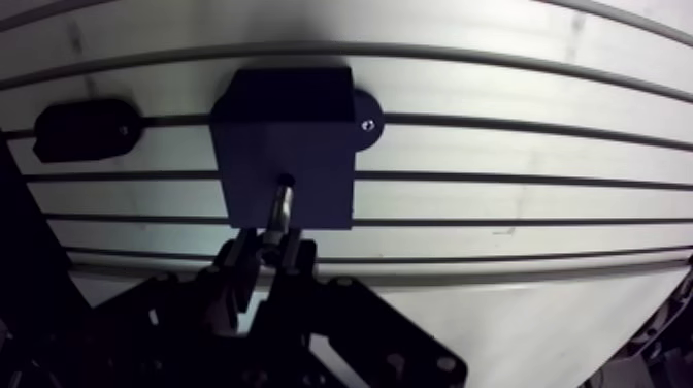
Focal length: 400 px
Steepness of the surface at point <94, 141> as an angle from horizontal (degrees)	15
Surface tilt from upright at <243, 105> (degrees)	0
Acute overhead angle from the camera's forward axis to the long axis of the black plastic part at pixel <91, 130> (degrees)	86
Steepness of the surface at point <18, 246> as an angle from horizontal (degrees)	85
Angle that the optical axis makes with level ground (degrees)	50
